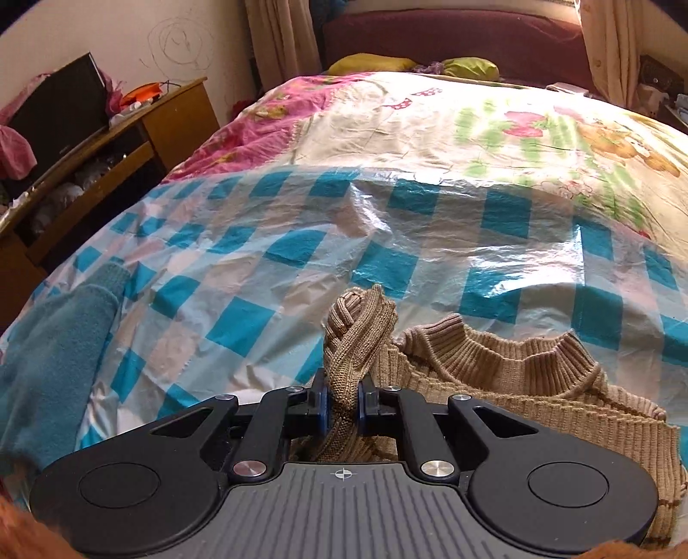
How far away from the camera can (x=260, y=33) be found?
5.072 ft

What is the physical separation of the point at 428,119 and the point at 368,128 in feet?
0.419

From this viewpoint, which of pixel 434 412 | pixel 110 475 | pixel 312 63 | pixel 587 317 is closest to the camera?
pixel 110 475

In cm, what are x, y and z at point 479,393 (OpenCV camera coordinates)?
(10.2, 7.4, 22.2)

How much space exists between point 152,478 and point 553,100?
1002mm

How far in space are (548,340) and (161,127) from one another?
4.574 feet

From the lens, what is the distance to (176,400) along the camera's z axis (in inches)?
10.30

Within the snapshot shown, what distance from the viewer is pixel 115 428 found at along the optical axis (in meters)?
0.261

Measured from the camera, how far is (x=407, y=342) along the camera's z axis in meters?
0.258

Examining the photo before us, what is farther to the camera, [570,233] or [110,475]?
[570,233]

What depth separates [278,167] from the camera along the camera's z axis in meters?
0.483

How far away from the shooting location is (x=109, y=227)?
532mm

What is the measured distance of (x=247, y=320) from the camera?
0.310 meters

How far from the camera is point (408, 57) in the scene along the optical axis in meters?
1.486

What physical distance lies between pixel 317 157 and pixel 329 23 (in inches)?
71.90

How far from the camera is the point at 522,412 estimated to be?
0.646 ft

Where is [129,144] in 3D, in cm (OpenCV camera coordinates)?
(-85.8, -60.3, 95.5)

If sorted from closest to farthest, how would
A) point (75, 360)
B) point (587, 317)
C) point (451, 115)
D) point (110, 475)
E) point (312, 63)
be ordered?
point (110, 475) < point (587, 317) < point (75, 360) < point (451, 115) < point (312, 63)

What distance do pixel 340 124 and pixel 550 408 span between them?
0.627 meters

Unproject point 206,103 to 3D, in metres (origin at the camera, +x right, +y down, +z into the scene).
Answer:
(-0.615, -0.853, 1.133)

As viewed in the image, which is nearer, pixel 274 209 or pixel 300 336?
pixel 300 336

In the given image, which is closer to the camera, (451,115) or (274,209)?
(274,209)

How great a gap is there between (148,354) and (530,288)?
401mm
